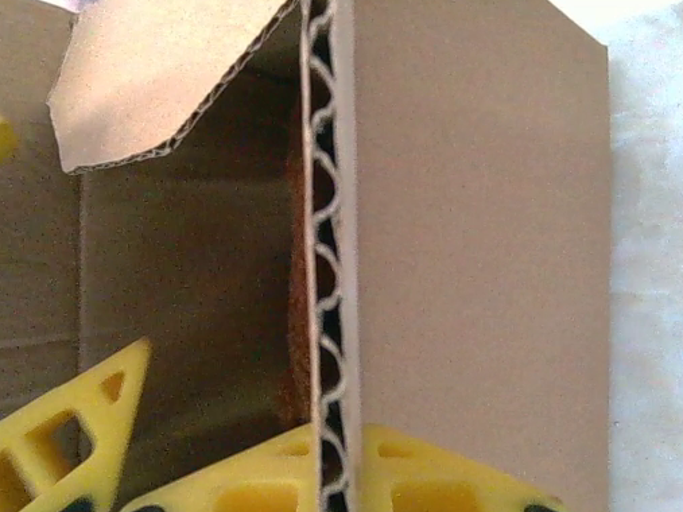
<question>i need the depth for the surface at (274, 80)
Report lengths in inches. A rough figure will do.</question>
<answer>9in.</answer>
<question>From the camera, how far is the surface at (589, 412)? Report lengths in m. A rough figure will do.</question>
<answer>0.20m.</answer>
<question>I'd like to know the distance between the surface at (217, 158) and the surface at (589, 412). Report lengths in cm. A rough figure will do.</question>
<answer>18cm.</answer>
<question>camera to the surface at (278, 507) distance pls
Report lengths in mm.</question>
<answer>73mm.</answer>
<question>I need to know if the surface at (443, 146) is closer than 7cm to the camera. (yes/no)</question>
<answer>No.</answer>
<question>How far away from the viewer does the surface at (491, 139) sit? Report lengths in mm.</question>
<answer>145mm.</answer>
